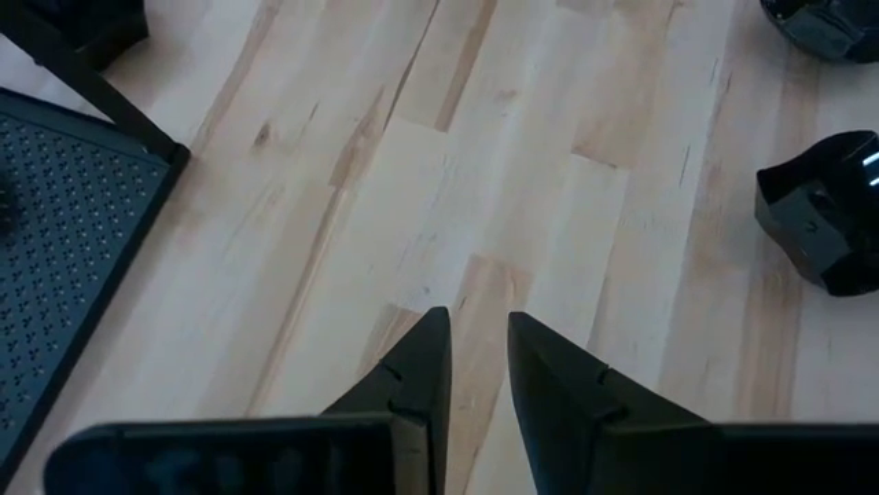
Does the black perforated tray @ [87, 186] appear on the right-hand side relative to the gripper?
No

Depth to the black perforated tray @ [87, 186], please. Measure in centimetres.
About 31.2 cm

